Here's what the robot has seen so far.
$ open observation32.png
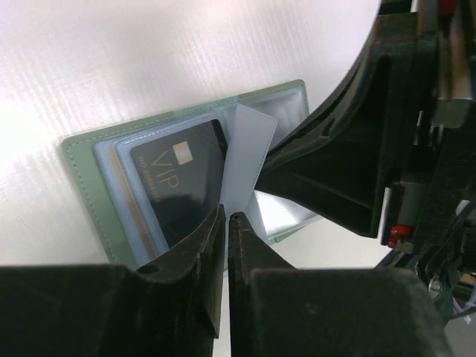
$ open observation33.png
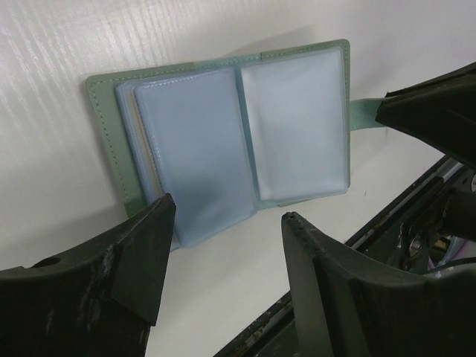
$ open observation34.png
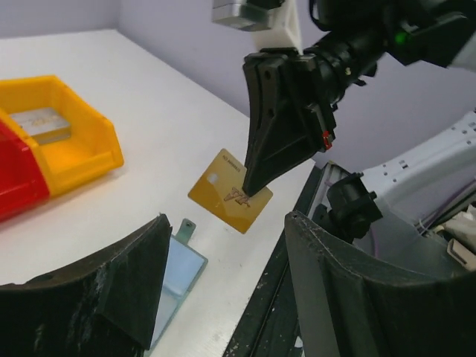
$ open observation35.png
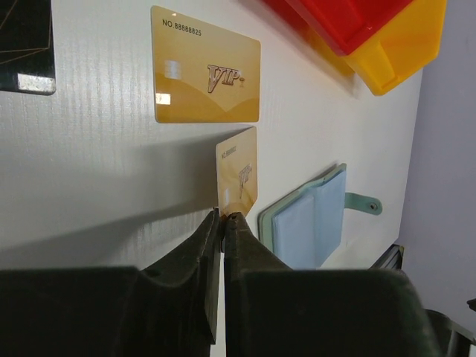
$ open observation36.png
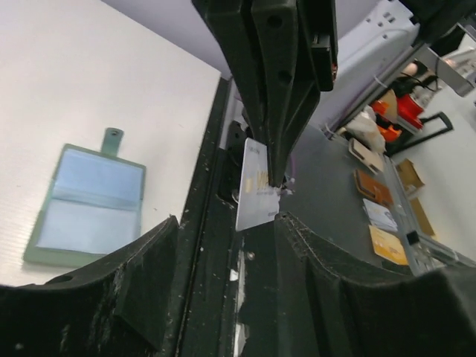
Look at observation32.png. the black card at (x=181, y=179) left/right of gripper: left
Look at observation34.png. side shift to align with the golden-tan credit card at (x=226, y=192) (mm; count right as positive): -6
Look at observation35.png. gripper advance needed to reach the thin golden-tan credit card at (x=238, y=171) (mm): 30
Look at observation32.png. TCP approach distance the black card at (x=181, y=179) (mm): 19
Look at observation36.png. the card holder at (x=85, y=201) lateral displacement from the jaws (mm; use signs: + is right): -169
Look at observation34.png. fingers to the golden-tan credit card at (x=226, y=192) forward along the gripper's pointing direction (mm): 88
